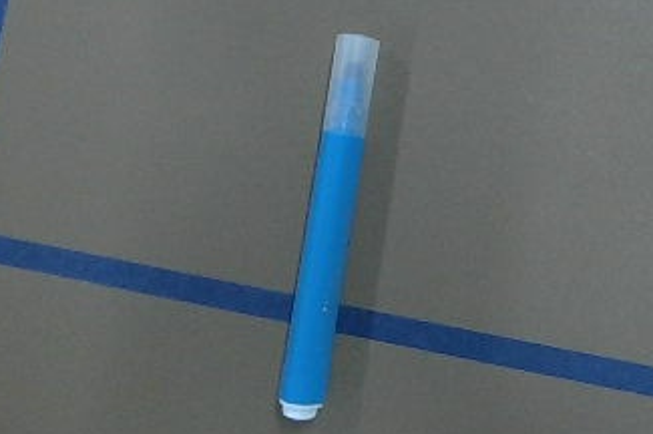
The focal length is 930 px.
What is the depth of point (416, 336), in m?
0.33
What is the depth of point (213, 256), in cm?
33.4
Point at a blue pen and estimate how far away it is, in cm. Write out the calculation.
Location: (332, 201)
Edges: (298, 418), (360, 37)
Size in the image = √((360 - 298)² + (418 - 37)²) = 386 px
Real size ≈ 13.2 cm
Depth = focal length · real size / size in the image = 930 · 13.2 / 386 = 31.8 cm
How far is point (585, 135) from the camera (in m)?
0.33
